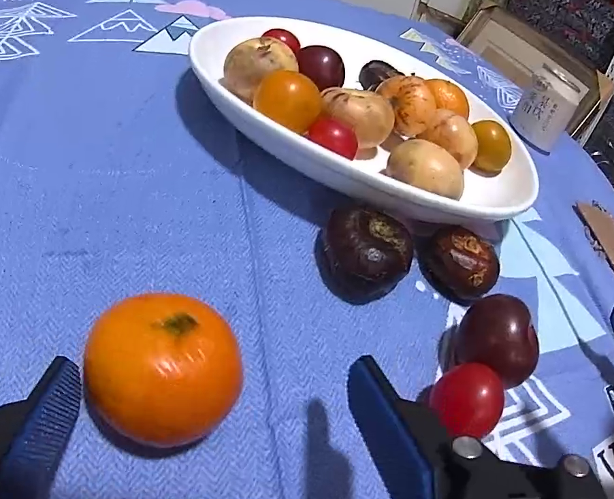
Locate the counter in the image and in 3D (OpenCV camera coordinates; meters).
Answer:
(16, 229), at (-0.119, -0.009, 0.144)

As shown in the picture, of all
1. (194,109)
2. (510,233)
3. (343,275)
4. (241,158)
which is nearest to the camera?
(343,275)

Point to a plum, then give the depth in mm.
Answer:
(496, 331), 152 mm

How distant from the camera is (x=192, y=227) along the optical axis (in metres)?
0.178

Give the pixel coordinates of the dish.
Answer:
(503, 205)

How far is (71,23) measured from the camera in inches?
12.08

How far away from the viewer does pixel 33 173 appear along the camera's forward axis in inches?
6.61

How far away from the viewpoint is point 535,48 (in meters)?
1.175

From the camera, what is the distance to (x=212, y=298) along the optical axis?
15.6cm

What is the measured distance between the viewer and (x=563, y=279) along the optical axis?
0.839 feet

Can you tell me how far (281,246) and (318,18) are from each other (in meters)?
0.420

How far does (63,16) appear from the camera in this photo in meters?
0.314

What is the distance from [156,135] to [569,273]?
0.293 metres

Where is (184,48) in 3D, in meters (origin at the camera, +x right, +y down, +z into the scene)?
(-0.095, -0.170, 0.312)

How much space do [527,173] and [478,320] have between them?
16.5 cm

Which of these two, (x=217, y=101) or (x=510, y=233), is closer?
(x=217, y=101)

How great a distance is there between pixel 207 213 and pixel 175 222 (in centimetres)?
1.6

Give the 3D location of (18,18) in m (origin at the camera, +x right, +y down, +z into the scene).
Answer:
(-0.271, -0.239, 0.297)

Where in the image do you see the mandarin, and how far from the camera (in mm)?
[163,369], 95 mm

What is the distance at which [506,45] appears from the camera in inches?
50.05

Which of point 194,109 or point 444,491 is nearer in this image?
point 444,491
